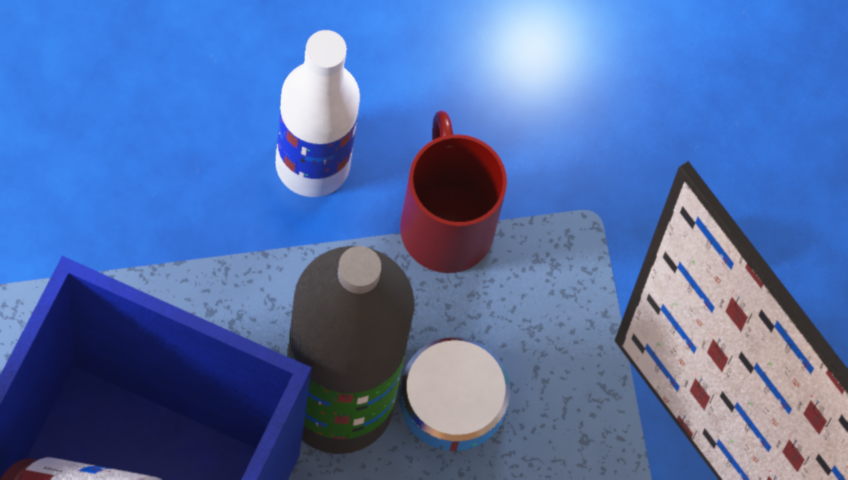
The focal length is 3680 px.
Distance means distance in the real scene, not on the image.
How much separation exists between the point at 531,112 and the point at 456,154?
12.0 centimetres

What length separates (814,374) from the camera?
2.473 meters

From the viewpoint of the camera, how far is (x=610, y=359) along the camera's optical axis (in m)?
2.918

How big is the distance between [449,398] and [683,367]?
9.07 inches

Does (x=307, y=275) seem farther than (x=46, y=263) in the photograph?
No

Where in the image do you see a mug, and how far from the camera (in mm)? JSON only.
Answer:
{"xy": [452, 200], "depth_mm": 2951}

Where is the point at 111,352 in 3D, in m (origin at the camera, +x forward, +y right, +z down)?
(2.807, -0.238, 0.086)

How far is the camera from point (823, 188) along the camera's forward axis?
2.982m

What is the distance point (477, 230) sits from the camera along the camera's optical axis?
9.360 feet

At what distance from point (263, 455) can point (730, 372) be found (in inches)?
13.36

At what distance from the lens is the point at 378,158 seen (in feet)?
9.723

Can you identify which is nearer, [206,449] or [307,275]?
[307,275]

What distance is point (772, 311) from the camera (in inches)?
97.48

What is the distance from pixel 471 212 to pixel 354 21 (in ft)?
0.626

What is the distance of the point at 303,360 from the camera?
2.711 m

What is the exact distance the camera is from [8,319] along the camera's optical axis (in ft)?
9.495

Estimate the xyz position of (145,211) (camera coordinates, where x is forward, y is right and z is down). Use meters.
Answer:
(2.934, -0.222, -0.023)
